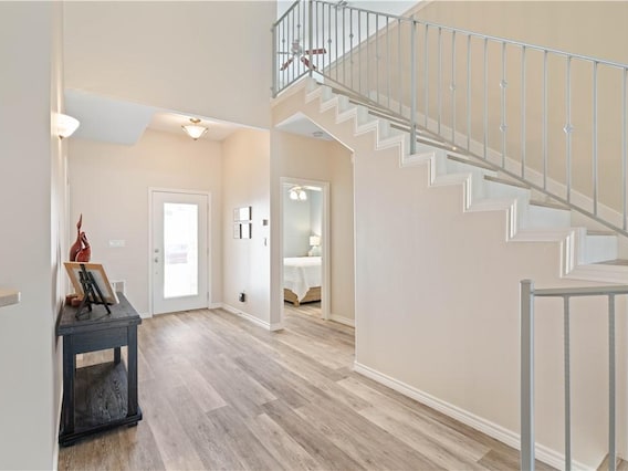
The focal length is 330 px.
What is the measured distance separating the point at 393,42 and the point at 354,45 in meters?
1.06

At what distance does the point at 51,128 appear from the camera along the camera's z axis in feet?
5.44

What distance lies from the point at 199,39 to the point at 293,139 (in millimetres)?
1686

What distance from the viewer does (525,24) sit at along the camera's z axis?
9.41 feet

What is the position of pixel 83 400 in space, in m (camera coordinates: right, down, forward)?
(-1.70, 1.22, 2.36)

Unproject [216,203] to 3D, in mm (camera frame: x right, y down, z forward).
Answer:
(-1769, -564, 5847)

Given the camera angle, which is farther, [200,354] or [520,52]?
[200,354]

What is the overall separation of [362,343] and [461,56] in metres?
2.99

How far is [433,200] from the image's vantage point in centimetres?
250

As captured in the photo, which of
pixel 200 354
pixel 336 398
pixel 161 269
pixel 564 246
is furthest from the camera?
pixel 161 269

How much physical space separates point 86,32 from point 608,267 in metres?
4.58

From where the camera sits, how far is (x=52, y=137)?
5.78 feet

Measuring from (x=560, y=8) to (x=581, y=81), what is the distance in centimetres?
64

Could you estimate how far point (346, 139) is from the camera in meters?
3.25

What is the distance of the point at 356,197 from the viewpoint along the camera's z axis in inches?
124

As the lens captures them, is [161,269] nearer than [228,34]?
No

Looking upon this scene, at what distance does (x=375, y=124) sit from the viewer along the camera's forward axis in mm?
2927

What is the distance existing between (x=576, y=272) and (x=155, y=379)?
3.30 m

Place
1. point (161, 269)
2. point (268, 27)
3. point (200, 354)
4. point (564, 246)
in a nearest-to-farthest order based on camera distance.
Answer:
point (564, 246)
point (200, 354)
point (268, 27)
point (161, 269)

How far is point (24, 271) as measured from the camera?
153 cm

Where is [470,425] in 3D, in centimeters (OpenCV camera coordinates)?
(107, 130, 228)

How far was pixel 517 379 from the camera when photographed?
2.07m

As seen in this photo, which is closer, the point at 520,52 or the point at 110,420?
the point at 110,420
